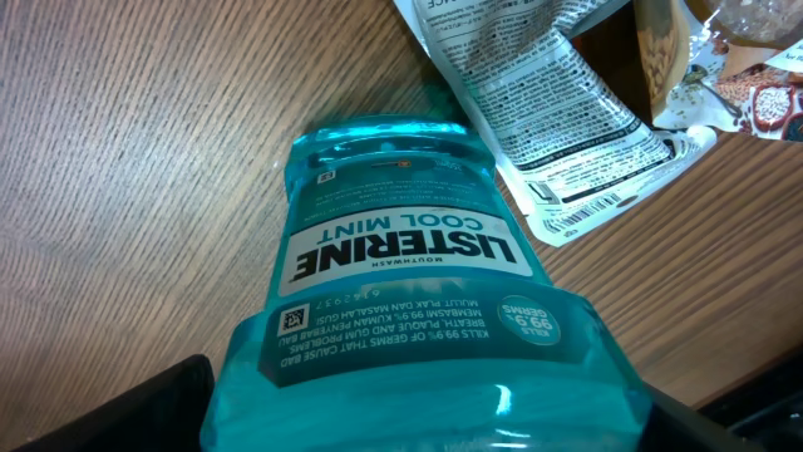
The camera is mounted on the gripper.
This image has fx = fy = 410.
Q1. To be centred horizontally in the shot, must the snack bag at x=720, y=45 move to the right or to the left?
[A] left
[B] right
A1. [A] left

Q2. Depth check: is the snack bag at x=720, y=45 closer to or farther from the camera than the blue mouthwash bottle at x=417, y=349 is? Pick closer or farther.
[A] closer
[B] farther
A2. [B] farther

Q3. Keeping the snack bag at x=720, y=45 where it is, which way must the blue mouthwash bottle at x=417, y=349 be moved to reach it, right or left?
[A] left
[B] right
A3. [B] right

